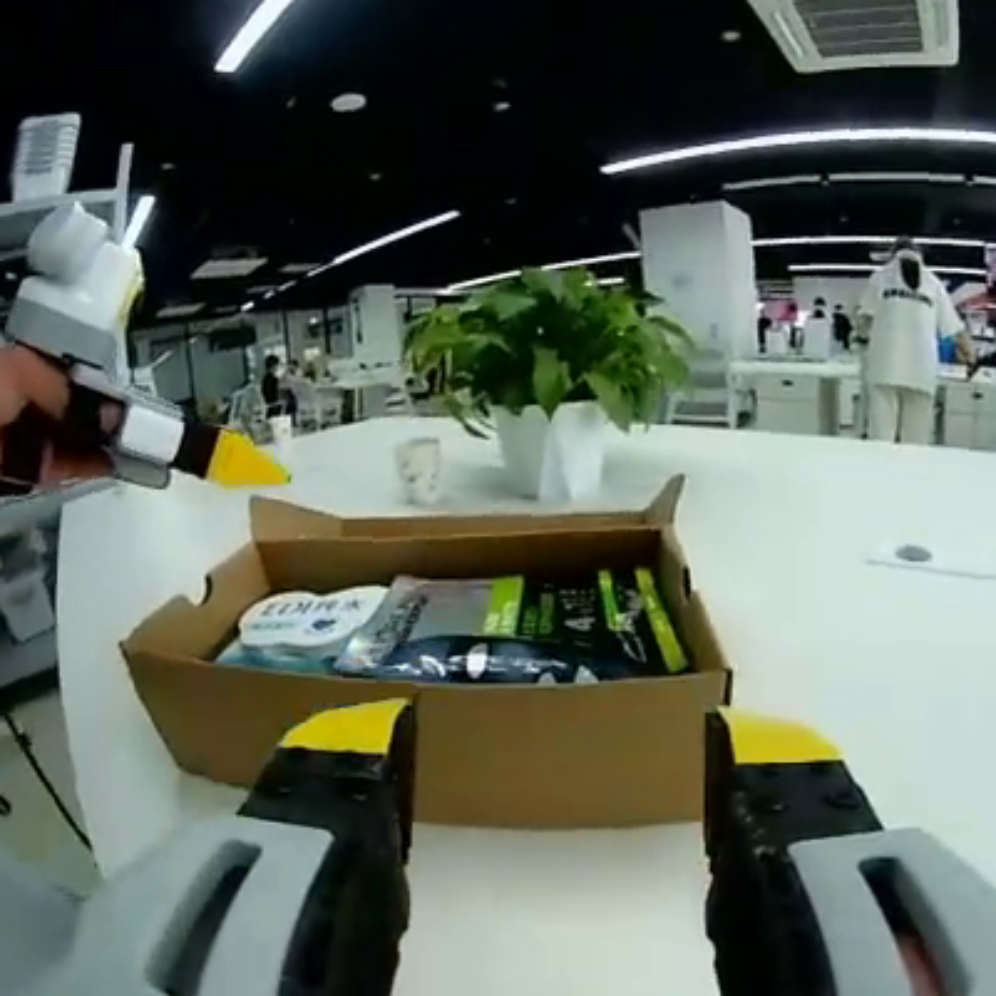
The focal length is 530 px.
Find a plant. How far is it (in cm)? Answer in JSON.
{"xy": [545, 339], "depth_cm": 62.3}
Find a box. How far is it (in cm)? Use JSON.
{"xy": [607, 753], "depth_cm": 18.0}
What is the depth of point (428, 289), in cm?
585.5
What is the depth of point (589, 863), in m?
0.175
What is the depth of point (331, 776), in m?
0.068
